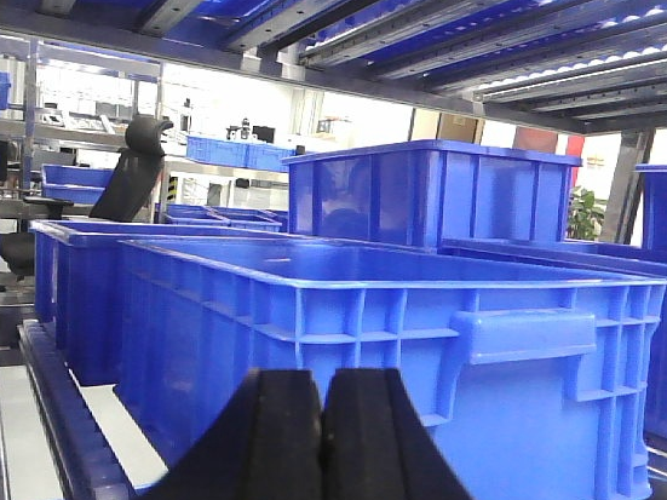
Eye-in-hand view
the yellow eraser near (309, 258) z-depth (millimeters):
Can't see any yellow eraser.
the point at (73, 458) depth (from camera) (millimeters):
477
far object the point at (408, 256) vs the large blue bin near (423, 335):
point at (408, 256)
